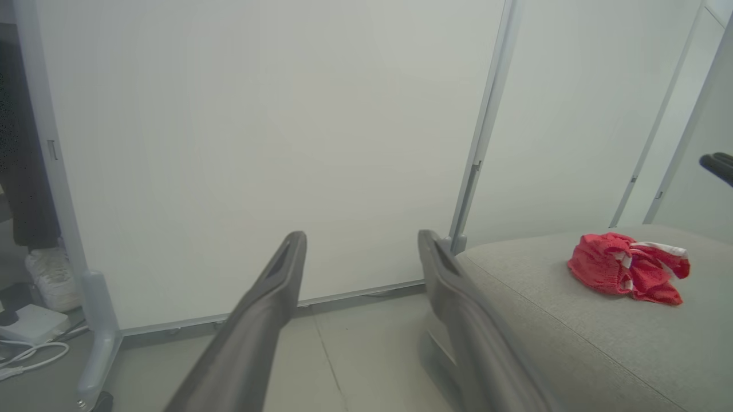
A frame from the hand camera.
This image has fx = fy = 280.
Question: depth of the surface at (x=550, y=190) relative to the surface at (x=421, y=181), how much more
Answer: 28.1 cm more distance.

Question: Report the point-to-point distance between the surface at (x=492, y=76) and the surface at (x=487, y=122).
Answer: Straight line: 13.1 cm.

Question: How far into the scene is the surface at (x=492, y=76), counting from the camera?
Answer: I'd estimate 81.9 cm.

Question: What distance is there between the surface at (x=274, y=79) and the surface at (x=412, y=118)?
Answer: The distance is about 35.5 cm.

